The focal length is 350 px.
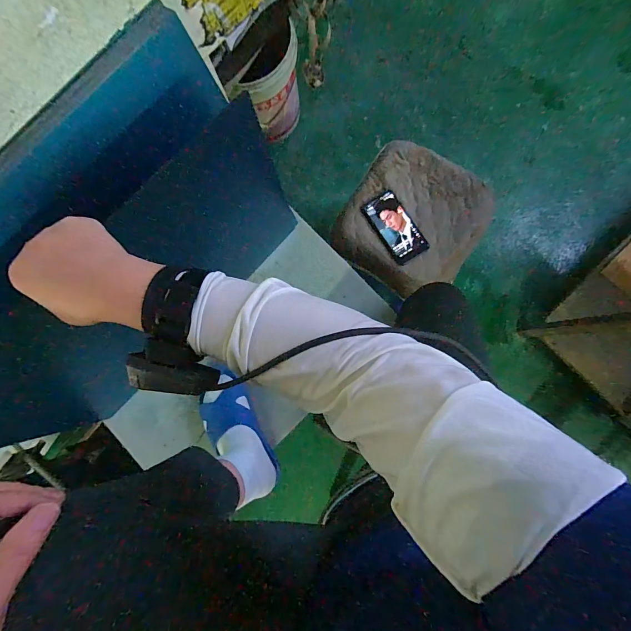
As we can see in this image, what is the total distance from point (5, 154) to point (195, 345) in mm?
312

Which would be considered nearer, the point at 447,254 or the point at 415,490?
the point at 415,490

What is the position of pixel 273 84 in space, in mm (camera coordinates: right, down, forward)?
(-122, -674, 1016)

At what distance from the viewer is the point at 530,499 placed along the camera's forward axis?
14.6 cm

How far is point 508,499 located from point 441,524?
0.039m

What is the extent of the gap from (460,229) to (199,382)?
710mm

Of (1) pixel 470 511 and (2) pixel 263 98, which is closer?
(1) pixel 470 511

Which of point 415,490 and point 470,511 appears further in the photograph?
point 415,490

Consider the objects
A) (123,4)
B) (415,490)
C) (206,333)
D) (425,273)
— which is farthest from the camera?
(425,273)

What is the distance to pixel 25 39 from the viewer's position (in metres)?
0.311

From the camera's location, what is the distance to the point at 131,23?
36.0cm

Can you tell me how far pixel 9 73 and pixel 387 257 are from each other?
0.661 meters

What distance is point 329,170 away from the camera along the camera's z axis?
81.5 centimetres

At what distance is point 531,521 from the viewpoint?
143 millimetres

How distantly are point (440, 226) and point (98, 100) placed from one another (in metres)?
0.677

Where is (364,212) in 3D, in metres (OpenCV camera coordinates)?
(0.113, -0.237, 0.802)

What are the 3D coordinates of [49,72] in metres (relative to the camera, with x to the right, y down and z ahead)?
(-0.261, -0.239, 0.342)

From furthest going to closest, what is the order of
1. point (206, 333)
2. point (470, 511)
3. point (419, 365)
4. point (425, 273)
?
point (425, 273) > point (206, 333) > point (419, 365) > point (470, 511)

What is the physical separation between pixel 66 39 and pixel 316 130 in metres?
0.573

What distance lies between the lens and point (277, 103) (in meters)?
1.100

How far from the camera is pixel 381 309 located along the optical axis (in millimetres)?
710

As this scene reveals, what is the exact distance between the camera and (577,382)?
101.0 centimetres

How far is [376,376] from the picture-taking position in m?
0.229
